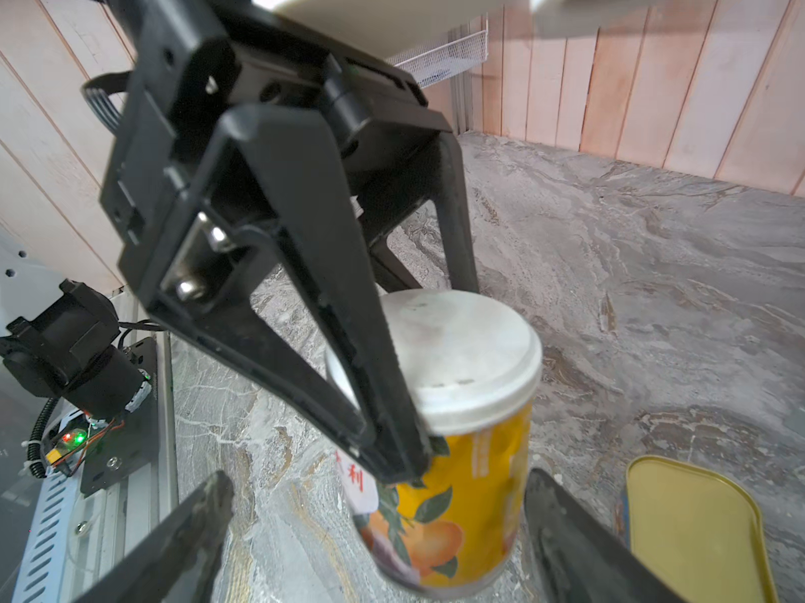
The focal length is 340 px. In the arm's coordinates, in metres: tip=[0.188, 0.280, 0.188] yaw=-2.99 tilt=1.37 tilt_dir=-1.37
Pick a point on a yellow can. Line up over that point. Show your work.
Yellow can: pixel (437, 526)
Where the gripper would land: (372, 487)
Error right in the picture ≈ 0.016 m
Error up in the picture ≈ -0.008 m
Picture right, in the arm's axes = (cos(yaw), sin(yaw)) = (cos(-2.99), sin(-2.99)) = (-0.989, -0.151)
Picture up, in the arm's axes = (-sin(yaw), cos(yaw)) = (0.151, -0.989)
Move = error right × picture right + error up × picture up = 0.016 × (-0.989, -0.151) + (-0.008) × (0.151, -0.989) = (-0.017, 0.005) m
Goal = tip + move = (0.188, 0.280) + (-0.017, 0.005) = (0.171, 0.285) m
Distance to move = √((-0.017)² + 0.005²) = 0.018 m
Lined up before moving (within 0.02 m)? 0.018 < 0.02, so yes
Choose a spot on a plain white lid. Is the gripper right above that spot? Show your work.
Plain white lid: pixel (468, 346)
Where the gripper would land: (372, 487)
Error right in the picture ≈ 0.033 m
Error up in the picture ≈ 0.023 m
Picture right, in the arm's axes = (cos(yaw), sin(yaw)) = (cos(-2.99), sin(-2.99)) = (-0.989, -0.151)
Picture up, in the arm's axes = (-sin(yaw), cos(yaw)) = (0.151, -0.989)
Move = error right × picture right + error up × picture up = 0.033 × (-0.989, -0.151) + 0.023 × (0.151, -0.989) = (-0.029, -0.028) m
Goal = tip + move = (0.188, 0.280) + (-0.029, -0.028) = (0.159, 0.252) m
Distance to move = √((-0.029)² + (-0.028)²) = 0.040 m
Lined up (within 0.02 m)? 0.040 ≥ 0.02, so no
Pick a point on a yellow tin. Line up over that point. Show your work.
Yellow tin: pixel (686, 516)
Where the gripper would land: (372, 487)
Error right in the picture ≈ 0.134 m
Error up in the picture ≈ 0.025 m, after correcting for the viewing angle (in raw pixels, the point is below the landing spot)
Picture right, in the arm's axes = (cos(yaw), sin(yaw)) = (cos(-2.99), sin(-2.99)) = (-0.989, -0.151)
Picture up, in the arm's axes = (-sin(yaw), cos(yaw)) = (0.151, -0.989)
Move = error right × picture right + error up × picture up = 0.134 × (-0.989, -0.151) + 0.025 × (0.151, -0.989) = (-0.129, -0.045) m
Goal = tip + move = (0.188, 0.280) + (-0.129, -0.045) = (0.059, 0.235) m
Distance to move = √((-0.129)² + (-0.045)²) = 0.137 m
Lined up before moving (within 0.02 m)? 0.137 ≥ 0.02, so no
